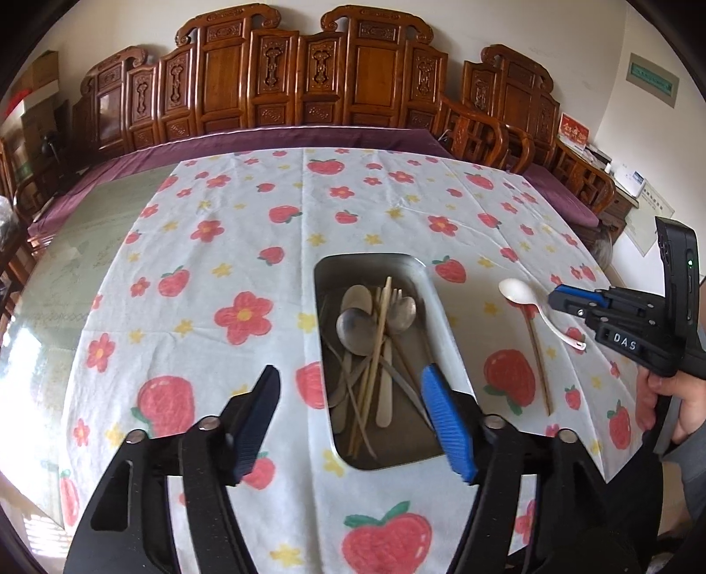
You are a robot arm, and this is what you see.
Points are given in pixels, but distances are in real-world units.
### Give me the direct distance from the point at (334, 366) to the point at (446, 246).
26.1 cm.

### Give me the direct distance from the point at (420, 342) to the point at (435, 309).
4.4 cm.

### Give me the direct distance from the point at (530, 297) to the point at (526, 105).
146.3 cm.

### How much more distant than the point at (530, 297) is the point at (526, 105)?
71.3 cm.

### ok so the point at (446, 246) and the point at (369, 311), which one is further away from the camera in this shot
The point at (446, 246).

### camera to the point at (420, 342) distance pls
28.9 cm.

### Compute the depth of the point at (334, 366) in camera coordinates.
26.0 cm.

